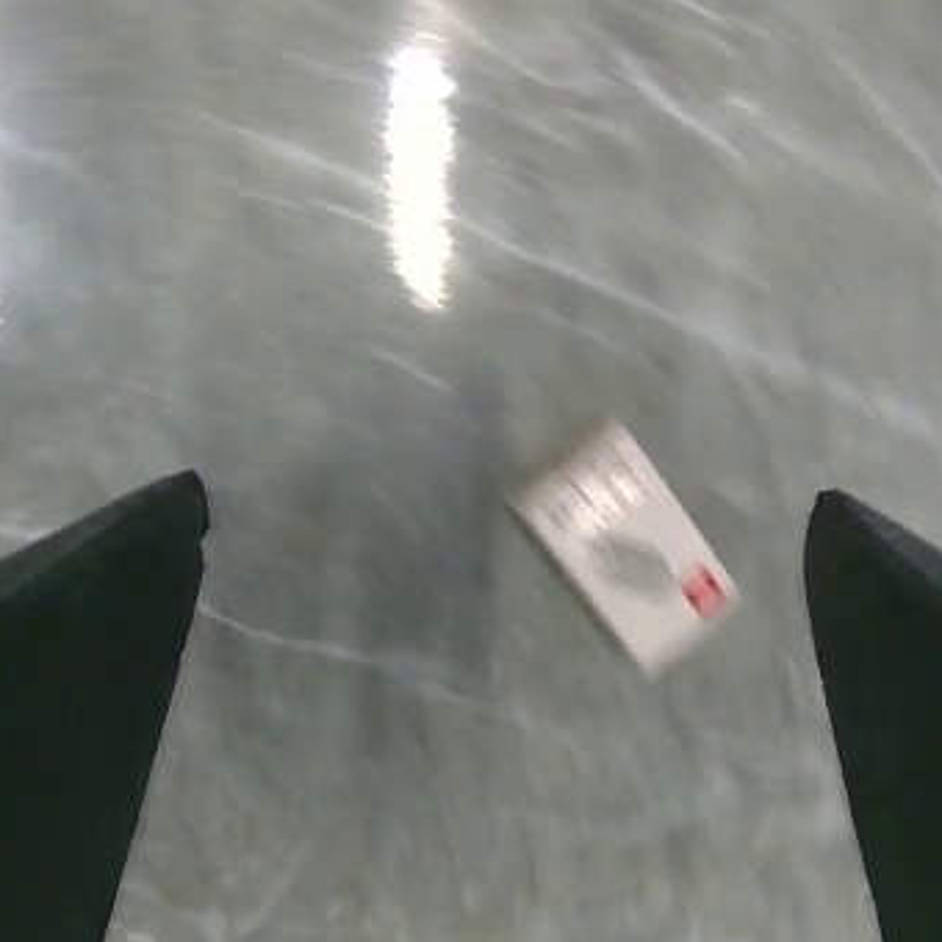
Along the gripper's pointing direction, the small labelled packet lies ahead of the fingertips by 6 centimeters.
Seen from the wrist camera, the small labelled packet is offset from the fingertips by 2 centimeters right.
